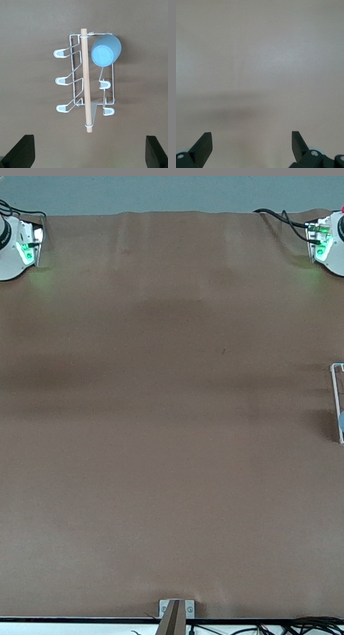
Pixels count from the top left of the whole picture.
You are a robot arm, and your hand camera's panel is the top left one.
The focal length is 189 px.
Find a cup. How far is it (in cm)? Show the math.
Pixel: (106, 50)
Endpoints: (96, 40), (115, 60)
Apparent span = sqrt((115 - 96)^2 + (60 - 40)^2) = 28 px
True span: about 6.7 cm
Distance = focal length * true span / apparent span = 189 * 6.7 / 28 = 45.2 cm
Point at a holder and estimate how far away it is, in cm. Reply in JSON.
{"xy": [73, 79], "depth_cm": 61.7}
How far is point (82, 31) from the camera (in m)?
0.41
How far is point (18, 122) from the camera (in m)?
0.67
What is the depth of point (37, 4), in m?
0.57
